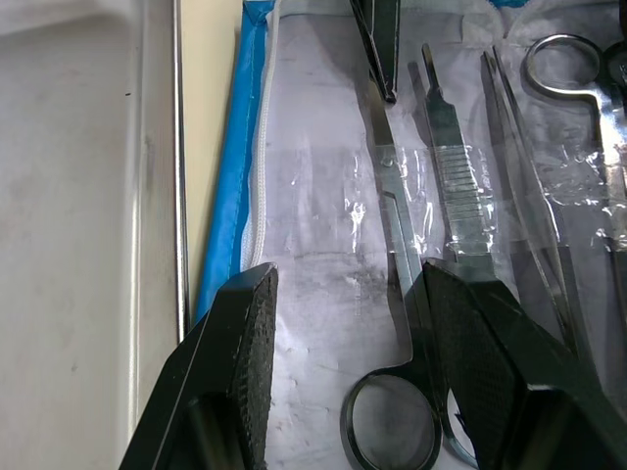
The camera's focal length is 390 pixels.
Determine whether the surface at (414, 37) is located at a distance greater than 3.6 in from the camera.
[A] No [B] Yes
B
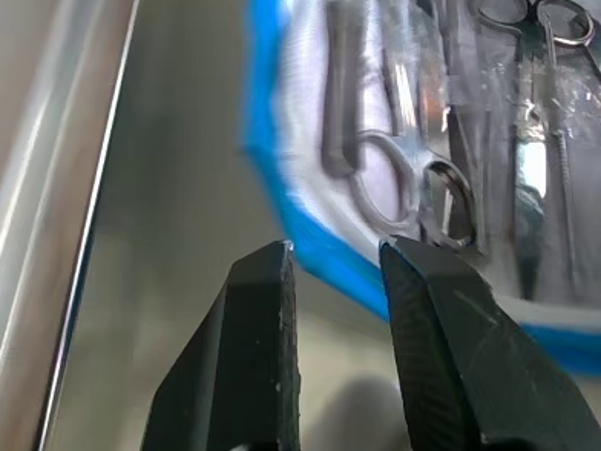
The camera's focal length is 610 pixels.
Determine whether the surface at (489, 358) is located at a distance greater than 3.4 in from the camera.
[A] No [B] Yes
A
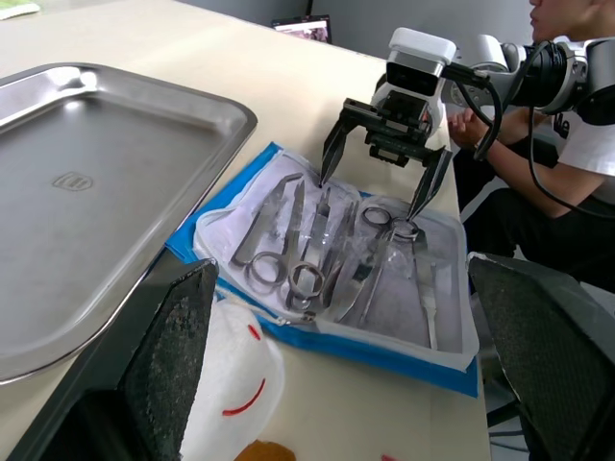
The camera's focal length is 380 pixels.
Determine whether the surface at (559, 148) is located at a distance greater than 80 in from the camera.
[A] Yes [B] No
B
